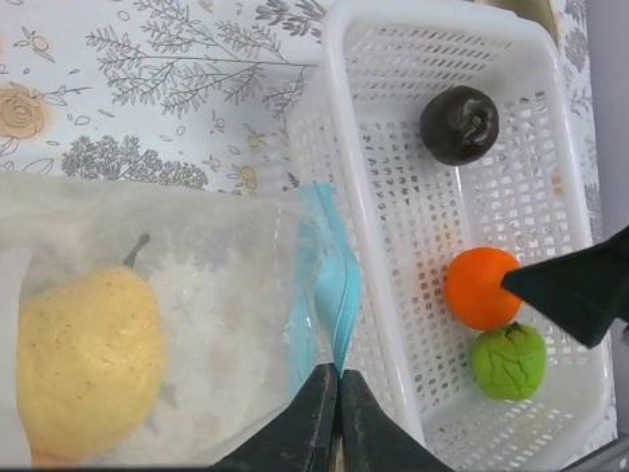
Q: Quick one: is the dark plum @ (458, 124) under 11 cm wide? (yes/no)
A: Yes.
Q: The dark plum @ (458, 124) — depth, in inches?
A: 16.9 in.
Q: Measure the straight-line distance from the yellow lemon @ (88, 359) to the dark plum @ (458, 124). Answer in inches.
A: 13.3 in.
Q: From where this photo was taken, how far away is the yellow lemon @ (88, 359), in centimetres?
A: 23.0 cm.
